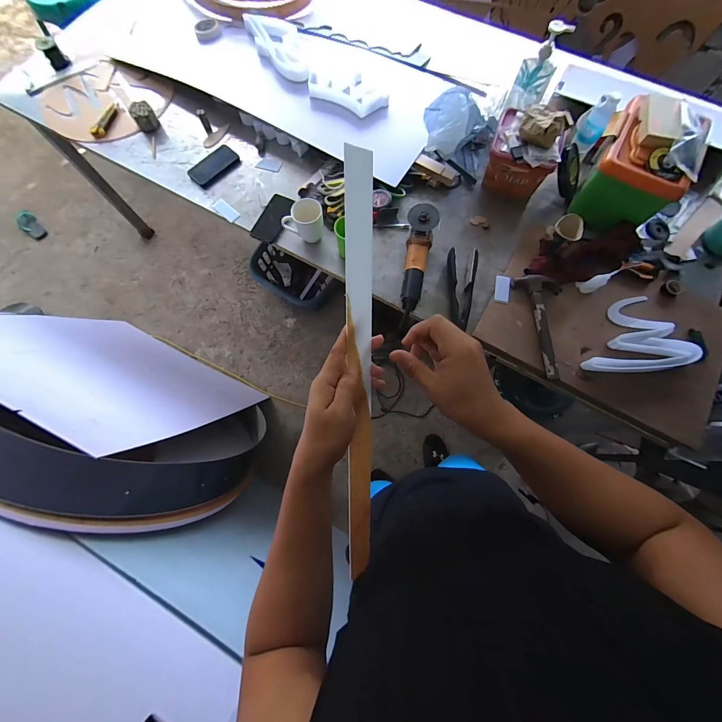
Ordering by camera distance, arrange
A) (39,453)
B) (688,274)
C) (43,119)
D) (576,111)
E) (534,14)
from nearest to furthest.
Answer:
(39,453)
(688,274)
(576,111)
(43,119)
(534,14)

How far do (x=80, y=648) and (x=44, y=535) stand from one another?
0.278m

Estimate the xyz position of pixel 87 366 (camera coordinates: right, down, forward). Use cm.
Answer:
(-97.9, 2.0, 113.0)

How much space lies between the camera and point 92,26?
1197 millimetres

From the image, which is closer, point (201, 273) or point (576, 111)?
point (576, 111)

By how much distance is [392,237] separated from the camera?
948 millimetres

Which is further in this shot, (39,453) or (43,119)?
(43,119)

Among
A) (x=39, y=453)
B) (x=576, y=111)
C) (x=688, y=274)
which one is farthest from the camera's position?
(x=576, y=111)

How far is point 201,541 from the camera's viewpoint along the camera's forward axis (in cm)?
90.1

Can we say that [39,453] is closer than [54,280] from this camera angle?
Yes

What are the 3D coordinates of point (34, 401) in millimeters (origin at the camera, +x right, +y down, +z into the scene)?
(-833, 104, 807)

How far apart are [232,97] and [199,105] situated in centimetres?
11.7

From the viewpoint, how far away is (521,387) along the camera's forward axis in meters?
1.207

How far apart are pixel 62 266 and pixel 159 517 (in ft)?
5.501

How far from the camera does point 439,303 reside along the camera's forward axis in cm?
91.0

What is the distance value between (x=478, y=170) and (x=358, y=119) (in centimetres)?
41.4

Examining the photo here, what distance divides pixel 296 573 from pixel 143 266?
1.963 meters

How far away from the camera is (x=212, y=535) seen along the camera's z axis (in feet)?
3.052

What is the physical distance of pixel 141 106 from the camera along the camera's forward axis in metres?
1.022

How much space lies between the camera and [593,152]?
3.225 feet

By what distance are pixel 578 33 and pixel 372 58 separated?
3.952 feet

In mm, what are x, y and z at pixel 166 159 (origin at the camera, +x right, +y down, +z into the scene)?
(-631, -654, 1023)

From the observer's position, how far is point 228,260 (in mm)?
1769
